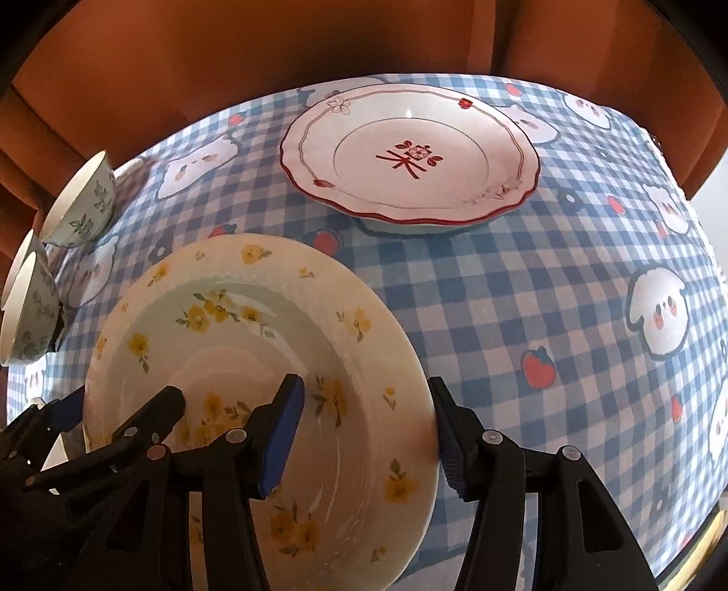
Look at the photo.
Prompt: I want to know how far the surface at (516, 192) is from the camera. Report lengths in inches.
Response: 5.1

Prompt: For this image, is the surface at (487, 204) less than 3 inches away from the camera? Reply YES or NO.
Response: NO

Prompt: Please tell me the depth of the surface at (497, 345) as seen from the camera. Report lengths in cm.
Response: 13.3

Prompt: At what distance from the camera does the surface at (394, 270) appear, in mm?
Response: 154

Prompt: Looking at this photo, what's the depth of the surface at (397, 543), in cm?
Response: 7.2

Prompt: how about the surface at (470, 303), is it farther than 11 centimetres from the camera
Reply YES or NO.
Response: YES

